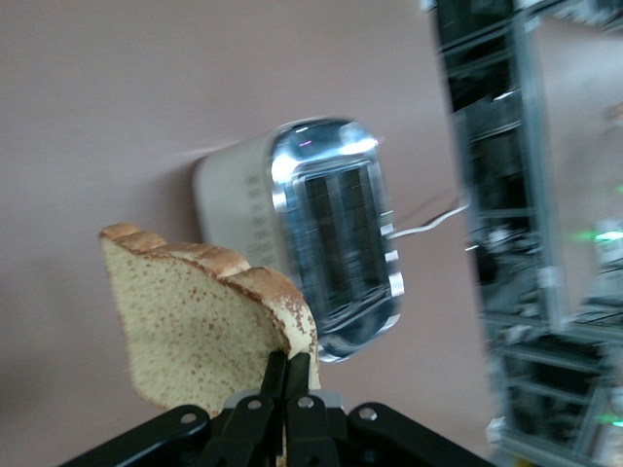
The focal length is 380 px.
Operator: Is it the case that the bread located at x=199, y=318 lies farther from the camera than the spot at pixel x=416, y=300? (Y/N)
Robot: N
